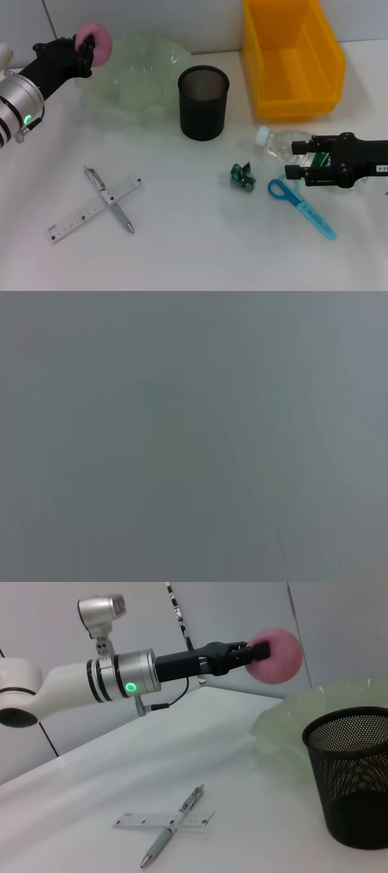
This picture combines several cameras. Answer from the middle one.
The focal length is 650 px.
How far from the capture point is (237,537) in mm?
343

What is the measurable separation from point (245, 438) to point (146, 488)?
0.06 m

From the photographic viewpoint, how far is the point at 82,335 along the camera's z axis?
0.28m

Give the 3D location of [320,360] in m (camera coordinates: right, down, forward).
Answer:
(0.066, -0.040, 0.355)

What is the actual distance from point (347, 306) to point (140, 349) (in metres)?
0.13

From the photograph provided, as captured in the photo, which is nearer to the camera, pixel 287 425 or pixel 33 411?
pixel 33 411

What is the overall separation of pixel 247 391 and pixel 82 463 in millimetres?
94

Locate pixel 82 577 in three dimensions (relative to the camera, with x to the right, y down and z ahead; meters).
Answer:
(-0.053, 0.068, 0.307)

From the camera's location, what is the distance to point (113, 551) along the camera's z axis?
1.008 feet

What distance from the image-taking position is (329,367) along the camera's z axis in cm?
35.9

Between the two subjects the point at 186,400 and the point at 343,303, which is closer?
the point at 186,400

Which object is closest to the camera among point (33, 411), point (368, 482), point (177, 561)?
point (33, 411)

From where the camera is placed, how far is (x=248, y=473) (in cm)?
34.1

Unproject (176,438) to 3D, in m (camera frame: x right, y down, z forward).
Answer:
(-0.008, 0.001, 0.315)

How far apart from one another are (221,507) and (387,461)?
0.12 metres

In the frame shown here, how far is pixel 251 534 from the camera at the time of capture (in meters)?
0.35

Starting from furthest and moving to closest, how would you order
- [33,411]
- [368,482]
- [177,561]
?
1. [368,482]
2. [177,561]
3. [33,411]

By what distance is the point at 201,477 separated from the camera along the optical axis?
32.6 centimetres

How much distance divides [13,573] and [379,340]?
23.4 cm

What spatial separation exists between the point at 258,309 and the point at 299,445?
0.08 m

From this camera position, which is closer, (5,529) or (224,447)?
(5,529)

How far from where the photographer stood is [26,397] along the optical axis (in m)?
0.28

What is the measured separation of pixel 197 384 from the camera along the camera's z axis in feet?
1.04
